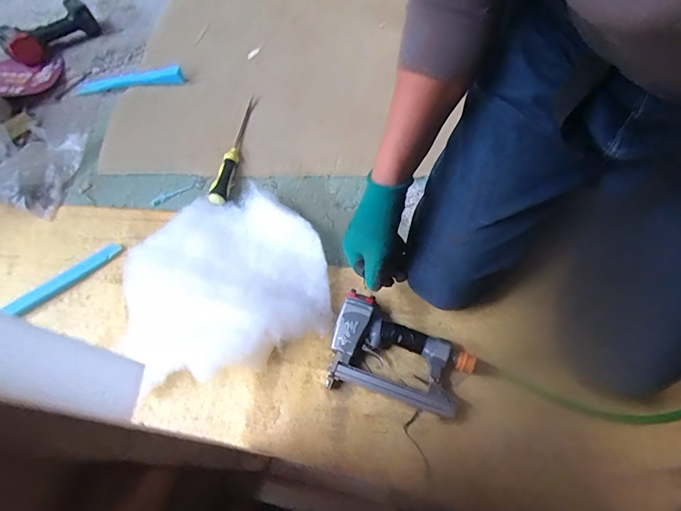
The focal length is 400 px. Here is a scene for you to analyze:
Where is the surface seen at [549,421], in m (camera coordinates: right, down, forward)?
(0.285, 0.226, 0.518)

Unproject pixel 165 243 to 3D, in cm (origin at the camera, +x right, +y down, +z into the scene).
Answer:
(-28.0, -1.8, 66.8)

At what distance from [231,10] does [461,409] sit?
95.8cm

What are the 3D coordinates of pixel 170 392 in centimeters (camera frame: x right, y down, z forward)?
(-24.1, 19.7, 58.4)

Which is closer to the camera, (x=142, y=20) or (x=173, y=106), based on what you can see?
(x=173, y=106)

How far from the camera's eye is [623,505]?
0.457m

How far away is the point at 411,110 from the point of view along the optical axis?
0.427m

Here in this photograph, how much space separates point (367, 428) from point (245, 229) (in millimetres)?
365

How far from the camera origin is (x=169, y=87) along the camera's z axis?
2.847 ft

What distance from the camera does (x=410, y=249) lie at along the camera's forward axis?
0.560 m

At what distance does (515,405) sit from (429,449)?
0.445ft

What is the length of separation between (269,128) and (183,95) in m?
0.217

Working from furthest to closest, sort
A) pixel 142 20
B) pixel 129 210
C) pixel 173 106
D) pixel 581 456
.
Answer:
pixel 142 20
pixel 173 106
pixel 129 210
pixel 581 456

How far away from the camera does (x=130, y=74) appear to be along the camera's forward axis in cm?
89.0

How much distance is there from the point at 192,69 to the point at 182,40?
0.320 feet

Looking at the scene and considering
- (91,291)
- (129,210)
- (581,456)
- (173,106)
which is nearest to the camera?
(581,456)

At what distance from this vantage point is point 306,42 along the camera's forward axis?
886 mm

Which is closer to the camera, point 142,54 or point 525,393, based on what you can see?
point 525,393

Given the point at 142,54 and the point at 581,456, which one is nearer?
the point at 581,456

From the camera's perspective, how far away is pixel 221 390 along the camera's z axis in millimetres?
586

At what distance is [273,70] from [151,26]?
0.324m

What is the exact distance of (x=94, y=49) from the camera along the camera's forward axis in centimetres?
93.2

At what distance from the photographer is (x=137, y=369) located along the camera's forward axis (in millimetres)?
290
